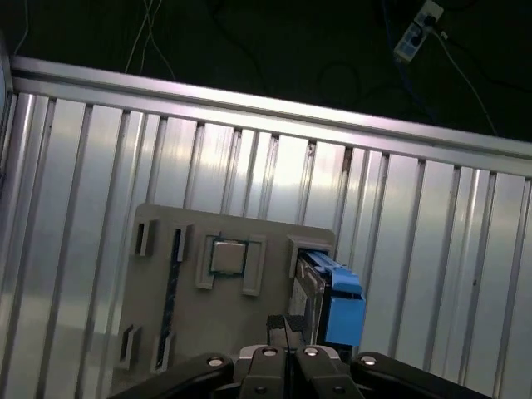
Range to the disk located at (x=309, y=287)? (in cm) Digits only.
22.8
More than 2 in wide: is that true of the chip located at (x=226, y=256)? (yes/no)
No
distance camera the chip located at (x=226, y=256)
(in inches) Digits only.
13.0
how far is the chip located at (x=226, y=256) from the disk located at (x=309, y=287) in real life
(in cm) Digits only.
12.2
